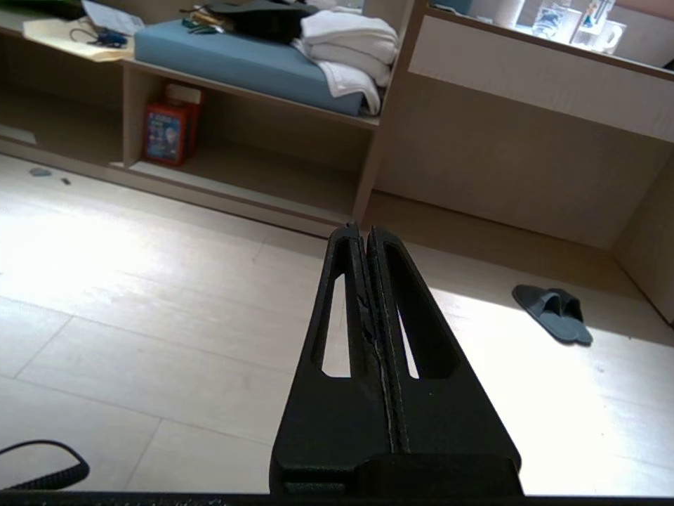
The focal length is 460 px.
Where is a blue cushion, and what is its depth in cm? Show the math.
Pixel: (260, 65)
Opposite edges: (137, 33), (326, 82)
Apparent size = sqrt((326 - 137)**2 + (82 - 33)**2) = 195 px
Physical size ~ 57.9 cm
Distance from the camera = focal length * physical size / apparent size = 460 * 57.9 / 195 = 136.6 cm
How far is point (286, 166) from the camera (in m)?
1.844
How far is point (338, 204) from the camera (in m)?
1.657
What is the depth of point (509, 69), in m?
1.258
